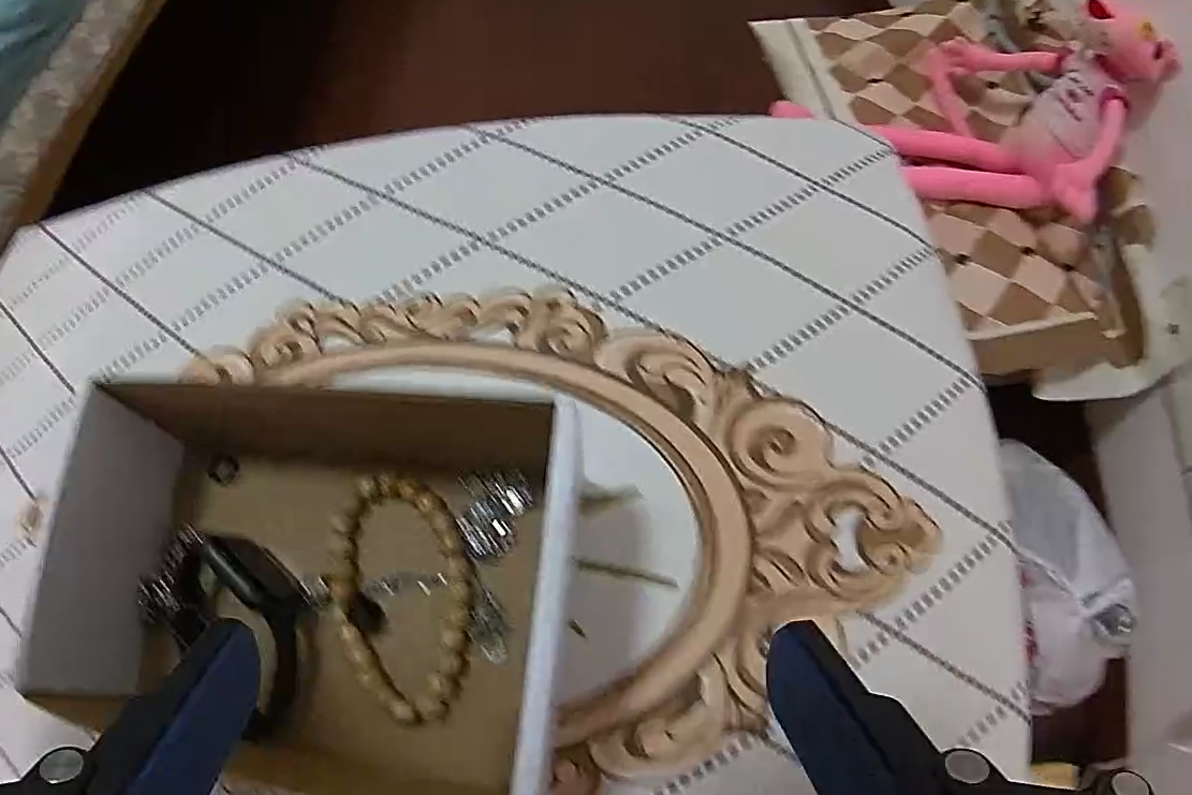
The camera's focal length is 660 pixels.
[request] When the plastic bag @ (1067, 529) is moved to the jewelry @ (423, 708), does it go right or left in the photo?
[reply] left
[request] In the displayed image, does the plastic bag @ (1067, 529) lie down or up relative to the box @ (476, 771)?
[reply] up
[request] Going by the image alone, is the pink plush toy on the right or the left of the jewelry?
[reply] right
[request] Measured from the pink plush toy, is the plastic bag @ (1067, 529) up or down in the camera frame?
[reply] down
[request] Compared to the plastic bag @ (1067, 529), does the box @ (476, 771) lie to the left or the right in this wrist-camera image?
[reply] left
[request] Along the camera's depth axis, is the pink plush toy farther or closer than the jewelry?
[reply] farther
